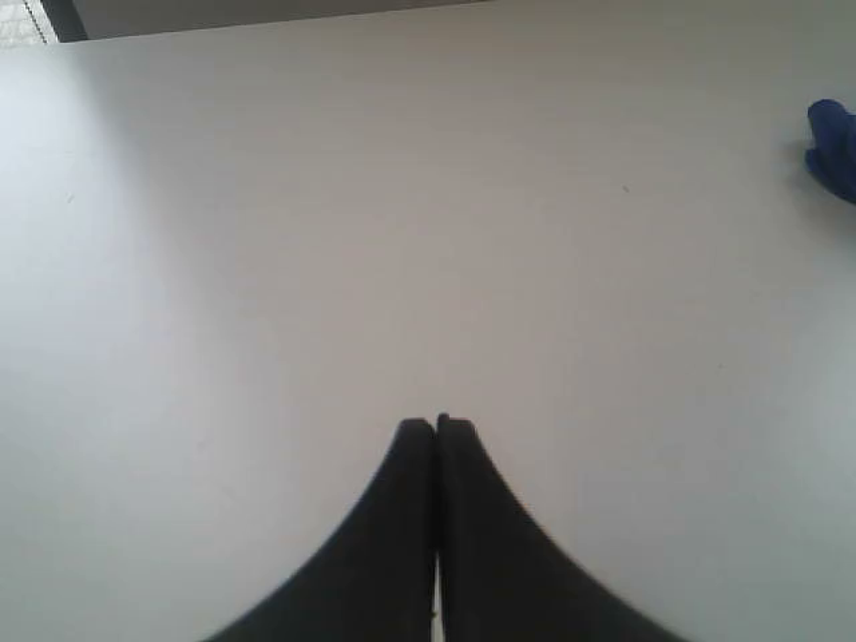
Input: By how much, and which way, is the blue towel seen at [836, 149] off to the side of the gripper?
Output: 9.2 in to the right
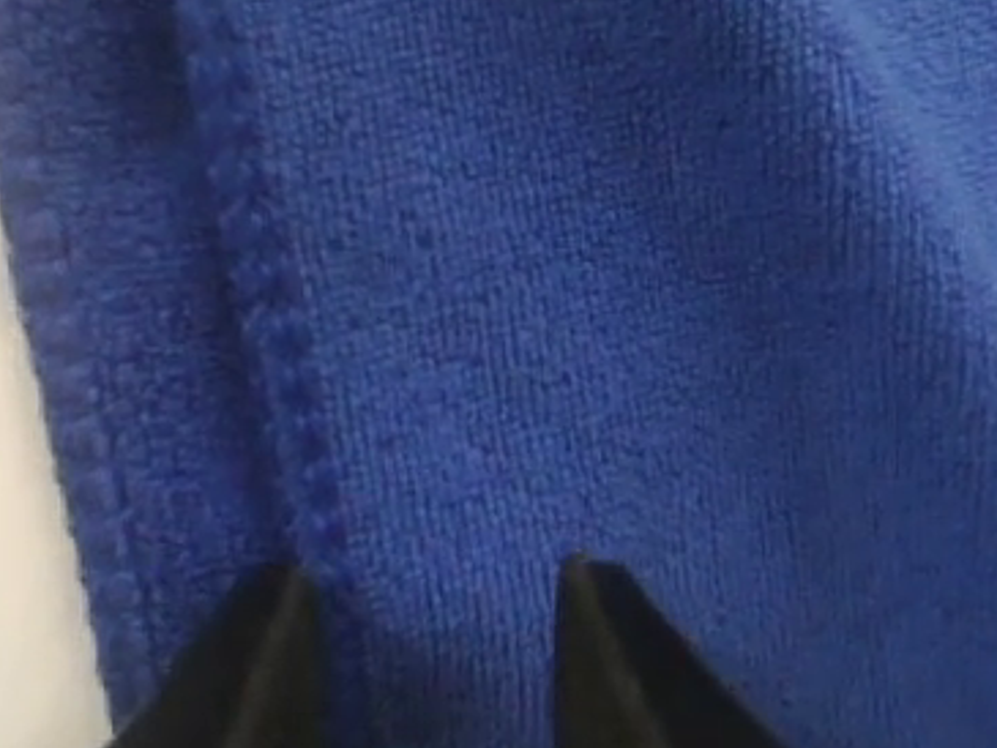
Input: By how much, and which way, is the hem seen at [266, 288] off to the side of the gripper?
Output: 0.6 in to the left
